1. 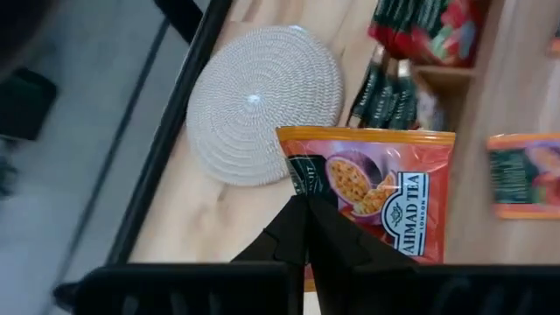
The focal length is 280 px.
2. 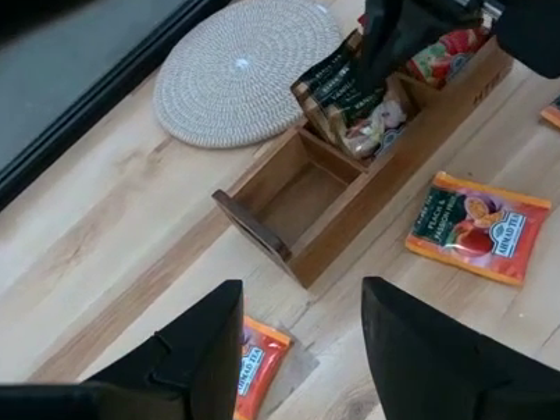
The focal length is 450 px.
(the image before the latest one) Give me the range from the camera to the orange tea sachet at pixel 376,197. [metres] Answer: 0.11
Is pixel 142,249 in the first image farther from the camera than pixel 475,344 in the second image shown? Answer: Yes
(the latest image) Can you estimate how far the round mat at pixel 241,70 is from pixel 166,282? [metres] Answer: 0.22
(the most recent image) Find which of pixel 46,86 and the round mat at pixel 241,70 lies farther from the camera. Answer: pixel 46,86
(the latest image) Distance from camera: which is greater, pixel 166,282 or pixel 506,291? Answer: pixel 166,282
